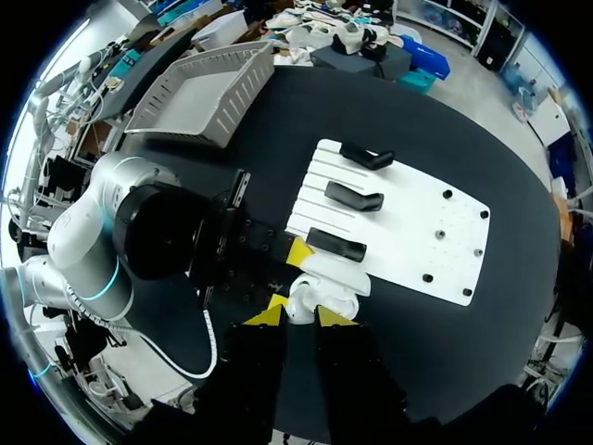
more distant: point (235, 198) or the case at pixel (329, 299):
point (235, 198)
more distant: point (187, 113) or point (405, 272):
point (187, 113)
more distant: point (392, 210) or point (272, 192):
point (272, 192)
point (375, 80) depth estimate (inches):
10
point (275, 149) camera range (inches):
11
